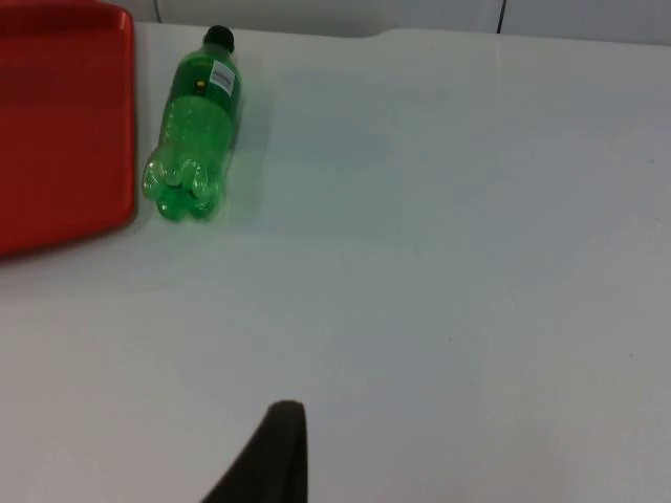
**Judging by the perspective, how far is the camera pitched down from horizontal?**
49°

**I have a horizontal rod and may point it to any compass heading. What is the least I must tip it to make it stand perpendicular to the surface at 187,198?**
7°

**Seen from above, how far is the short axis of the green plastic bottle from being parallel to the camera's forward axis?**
85°

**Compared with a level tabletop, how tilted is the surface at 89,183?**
1°

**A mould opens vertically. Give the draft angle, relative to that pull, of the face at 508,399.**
90°

